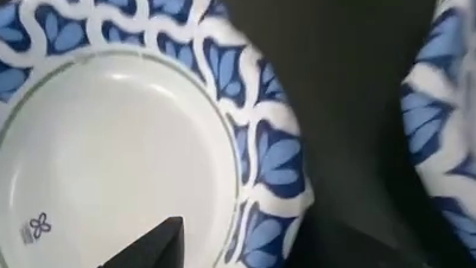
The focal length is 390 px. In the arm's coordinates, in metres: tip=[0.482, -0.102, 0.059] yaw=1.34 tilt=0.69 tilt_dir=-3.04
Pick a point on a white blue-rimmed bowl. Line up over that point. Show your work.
White blue-rimmed bowl: pixel (127, 30)
Spot straight below the gripper: (260, 238)
Offset right in the picture: about -0.058 m
Offset up in the picture: about 0.095 m
Picture right, in the arm's axes = (cos(yaw), sin(yaw)) = (cos(1.34), sin(1.34)) = (0.229, 0.973)
Picture up, in the arm's axes = (-sin(yaw), cos(yaw)) = (-0.973, 0.229)
Move = offset right * picture right + offset up * picture up = -0.058 * (0.229, 0.973) + 0.095 * (-0.973, 0.229) = (-0.106, -0.035) m
Goal = tip + move = (0.482, -0.102) + (-0.106, -0.035) = (0.376, -0.137) m
Length of the move = sqrt((-0.106)^2 + (-0.035)^2) = 0.112 m
Already lined up (within 0.02 m)? 0.112 >= 0.02, so no
